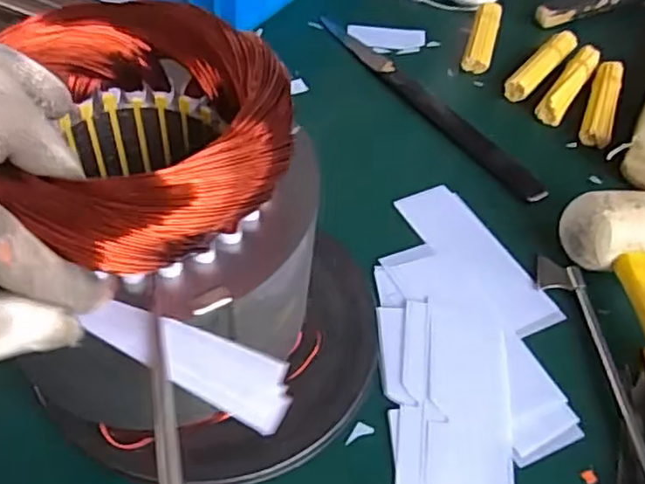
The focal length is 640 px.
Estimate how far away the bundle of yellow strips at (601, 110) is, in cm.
51.3
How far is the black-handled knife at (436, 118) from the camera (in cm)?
52.4
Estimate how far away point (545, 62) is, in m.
0.535
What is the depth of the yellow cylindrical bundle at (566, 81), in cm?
53.2
